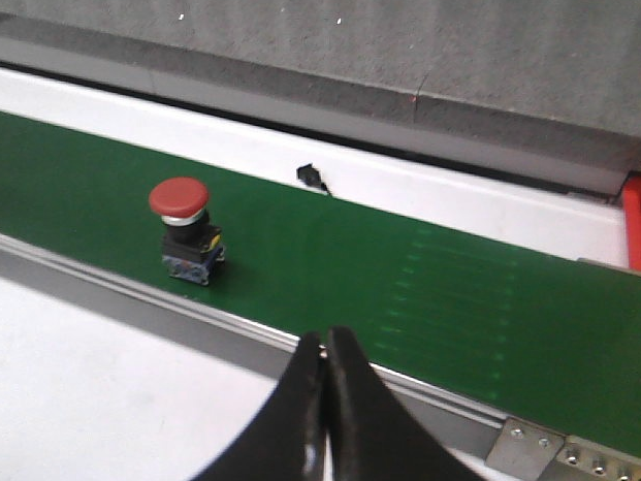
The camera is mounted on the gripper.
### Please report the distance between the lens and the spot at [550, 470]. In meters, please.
That's 0.32 m.

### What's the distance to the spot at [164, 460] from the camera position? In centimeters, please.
The depth is 35 cm.

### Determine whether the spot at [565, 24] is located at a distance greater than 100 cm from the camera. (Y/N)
N

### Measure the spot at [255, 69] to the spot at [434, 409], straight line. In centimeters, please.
I get 42 cm.

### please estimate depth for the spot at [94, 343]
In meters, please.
Approximately 0.42 m.

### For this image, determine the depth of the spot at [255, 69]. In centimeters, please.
59 cm, roughly.

